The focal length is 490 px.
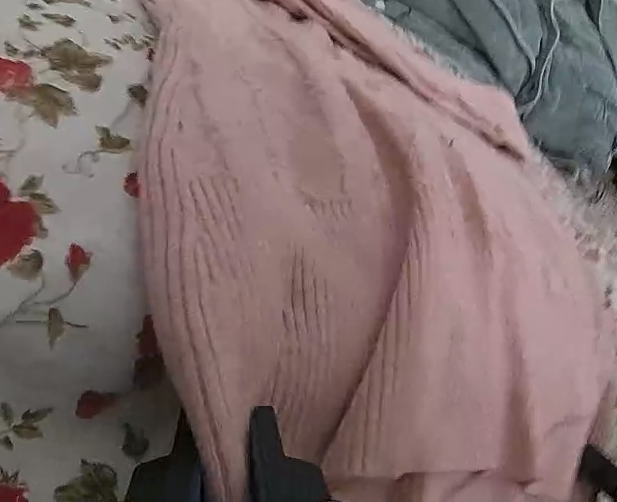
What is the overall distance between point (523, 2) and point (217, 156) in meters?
0.709

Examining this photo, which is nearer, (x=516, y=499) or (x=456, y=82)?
(x=516, y=499)

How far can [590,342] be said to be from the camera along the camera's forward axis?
25.0cm

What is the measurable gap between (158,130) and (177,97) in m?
0.019

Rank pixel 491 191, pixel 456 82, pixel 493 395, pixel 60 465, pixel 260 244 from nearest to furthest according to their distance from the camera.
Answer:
pixel 60 465 → pixel 260 244 → pixel 493 395 → pixel 491 191 → pixel 456 82

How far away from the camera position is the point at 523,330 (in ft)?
0.661

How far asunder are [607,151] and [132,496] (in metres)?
0.829

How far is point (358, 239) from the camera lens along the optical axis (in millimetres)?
160

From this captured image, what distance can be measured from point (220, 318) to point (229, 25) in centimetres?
14.8

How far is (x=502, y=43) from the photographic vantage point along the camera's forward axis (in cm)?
62.3

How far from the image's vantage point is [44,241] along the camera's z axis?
0.327 feet

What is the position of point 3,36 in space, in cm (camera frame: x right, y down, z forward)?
(-9.1, -7.0, 12.0)

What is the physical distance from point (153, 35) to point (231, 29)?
4.2 cm

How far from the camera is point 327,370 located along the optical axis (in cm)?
13.1

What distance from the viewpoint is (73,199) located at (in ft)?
0.355

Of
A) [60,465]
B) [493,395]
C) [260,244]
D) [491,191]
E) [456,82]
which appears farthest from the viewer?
[456,82]

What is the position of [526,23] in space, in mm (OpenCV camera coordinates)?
(339, -342, 629)

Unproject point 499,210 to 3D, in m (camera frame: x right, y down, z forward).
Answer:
(0.100, -0.022, 0.242)

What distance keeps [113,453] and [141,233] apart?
5.4 centimetres

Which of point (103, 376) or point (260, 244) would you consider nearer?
point (103, 376)

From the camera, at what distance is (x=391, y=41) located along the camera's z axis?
0.353 metres

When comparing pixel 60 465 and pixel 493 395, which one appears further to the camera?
pixel 493 395

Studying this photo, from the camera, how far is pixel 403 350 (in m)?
0.145
